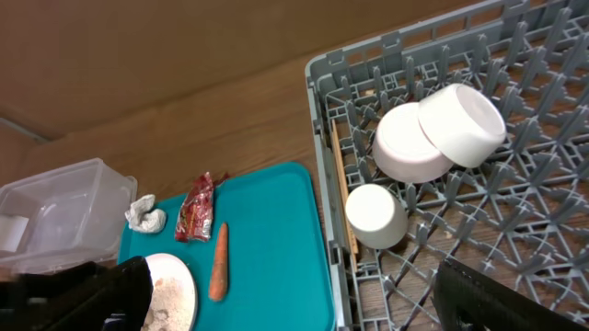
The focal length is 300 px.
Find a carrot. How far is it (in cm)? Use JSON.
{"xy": [217, 289], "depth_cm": 46.8}
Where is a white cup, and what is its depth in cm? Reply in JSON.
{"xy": [375, 211], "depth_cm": 33.9}
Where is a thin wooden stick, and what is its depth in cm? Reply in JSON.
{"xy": [342, 180], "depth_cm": 48.8}
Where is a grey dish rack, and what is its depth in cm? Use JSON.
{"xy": [502, 211], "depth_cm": 39.8}
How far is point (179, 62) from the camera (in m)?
0.69
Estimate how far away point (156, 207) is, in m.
0.62
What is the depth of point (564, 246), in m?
0.35
